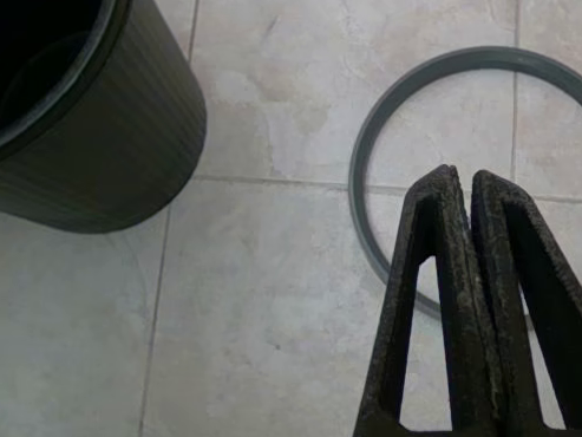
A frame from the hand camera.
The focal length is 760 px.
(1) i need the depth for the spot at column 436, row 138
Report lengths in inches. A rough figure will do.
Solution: 26 inches, roughly.
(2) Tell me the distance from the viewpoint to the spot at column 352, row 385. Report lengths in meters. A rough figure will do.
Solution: Approximately 0.64 meters.
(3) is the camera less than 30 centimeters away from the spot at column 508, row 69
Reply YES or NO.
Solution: NO
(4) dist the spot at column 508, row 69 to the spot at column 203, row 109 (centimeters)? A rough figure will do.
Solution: approx 27 centimeters
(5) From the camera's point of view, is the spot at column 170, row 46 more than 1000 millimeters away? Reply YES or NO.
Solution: NO
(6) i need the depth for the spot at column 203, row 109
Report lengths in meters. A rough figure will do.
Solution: That's 0.68 meters.
